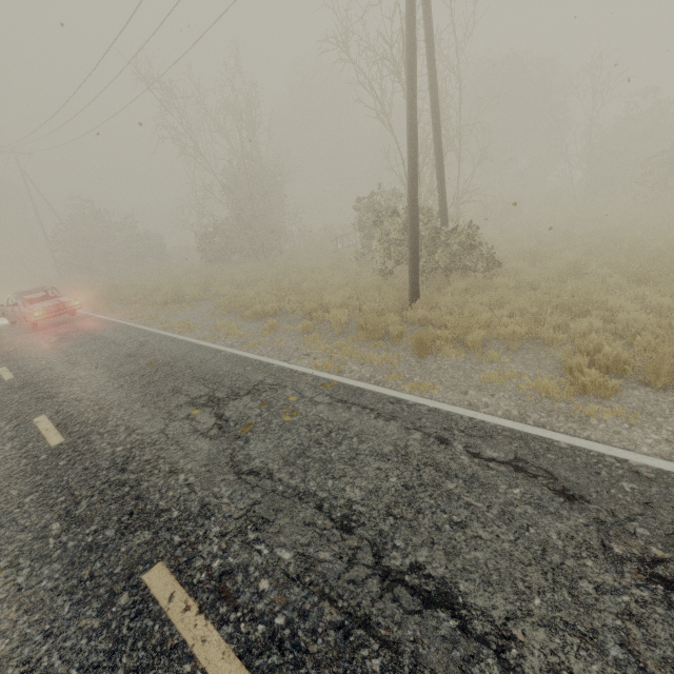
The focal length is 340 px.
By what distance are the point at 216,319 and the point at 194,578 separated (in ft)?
31.6

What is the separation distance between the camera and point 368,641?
229 centimetres

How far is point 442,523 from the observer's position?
3.04 meters

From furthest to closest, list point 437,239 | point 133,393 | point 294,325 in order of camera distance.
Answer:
point 437,239 > point 294,325 > point 133,393

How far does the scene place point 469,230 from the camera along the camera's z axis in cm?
1077

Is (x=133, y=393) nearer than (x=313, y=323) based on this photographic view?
Yes

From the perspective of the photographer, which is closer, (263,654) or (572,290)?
(263,654)

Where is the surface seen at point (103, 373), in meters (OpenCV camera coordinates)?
(-5.39, 0.84, 7.79)

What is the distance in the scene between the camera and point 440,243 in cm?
1079

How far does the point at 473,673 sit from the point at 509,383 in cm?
403

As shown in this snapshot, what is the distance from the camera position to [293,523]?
326 centimetres

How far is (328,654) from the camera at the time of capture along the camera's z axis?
2262 mm

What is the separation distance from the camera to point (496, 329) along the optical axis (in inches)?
287

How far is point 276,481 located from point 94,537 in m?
1.89

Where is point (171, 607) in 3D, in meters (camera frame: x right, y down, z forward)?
(-1.33, 2.16, 2.70)

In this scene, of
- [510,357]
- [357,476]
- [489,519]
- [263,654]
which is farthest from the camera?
[510,357]

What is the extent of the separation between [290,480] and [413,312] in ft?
19.2

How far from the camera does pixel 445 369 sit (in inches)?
240

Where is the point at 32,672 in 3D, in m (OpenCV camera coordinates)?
(-2.21, 2.43, 2.44)

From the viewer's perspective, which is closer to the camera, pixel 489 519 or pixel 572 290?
pixel 489 519

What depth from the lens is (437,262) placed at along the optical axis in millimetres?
11227

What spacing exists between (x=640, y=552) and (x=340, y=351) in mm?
5612
